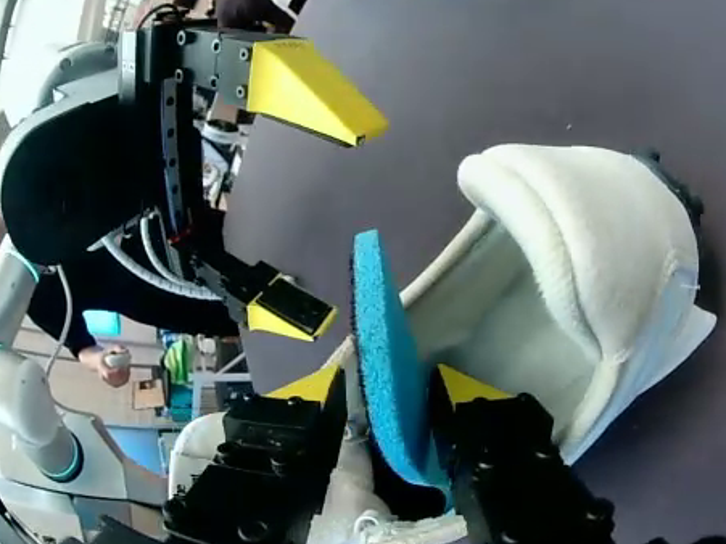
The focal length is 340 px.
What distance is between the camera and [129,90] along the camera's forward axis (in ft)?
0.32

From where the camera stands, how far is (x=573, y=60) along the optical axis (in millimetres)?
135

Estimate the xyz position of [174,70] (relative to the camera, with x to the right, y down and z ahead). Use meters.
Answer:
(-0.071, -0.071, 0.094)

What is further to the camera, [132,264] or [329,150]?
[329,150]

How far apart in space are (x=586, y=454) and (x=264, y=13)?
6.446 ft

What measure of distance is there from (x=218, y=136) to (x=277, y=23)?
0.81 meters

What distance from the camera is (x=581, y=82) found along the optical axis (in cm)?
13.4

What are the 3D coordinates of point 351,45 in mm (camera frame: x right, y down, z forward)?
(-19, -279, 354)

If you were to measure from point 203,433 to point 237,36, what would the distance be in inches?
5.30

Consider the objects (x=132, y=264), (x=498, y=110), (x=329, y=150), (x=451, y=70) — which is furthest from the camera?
(x=329, y=150)

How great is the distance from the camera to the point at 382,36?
299 mm

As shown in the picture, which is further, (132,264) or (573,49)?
(132,264)

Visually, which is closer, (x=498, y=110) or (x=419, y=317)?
(x=419, y=317)

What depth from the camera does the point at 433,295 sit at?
11.4 cm

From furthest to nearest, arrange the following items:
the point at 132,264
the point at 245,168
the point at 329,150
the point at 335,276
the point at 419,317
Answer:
the point at 245,168 > the point at 329,150 > the point at 335,276 > the point at 132,264 > the point at 419,317

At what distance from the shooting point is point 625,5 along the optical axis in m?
0.10

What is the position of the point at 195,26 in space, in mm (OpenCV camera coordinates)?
(-61, -83, 85)

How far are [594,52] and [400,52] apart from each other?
19.6cm

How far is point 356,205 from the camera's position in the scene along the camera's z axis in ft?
1.02

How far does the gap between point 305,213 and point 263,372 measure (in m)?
0.28

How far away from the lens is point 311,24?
50.0 cm

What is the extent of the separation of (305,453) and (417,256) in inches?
7.25

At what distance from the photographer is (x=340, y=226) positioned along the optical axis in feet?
1.10
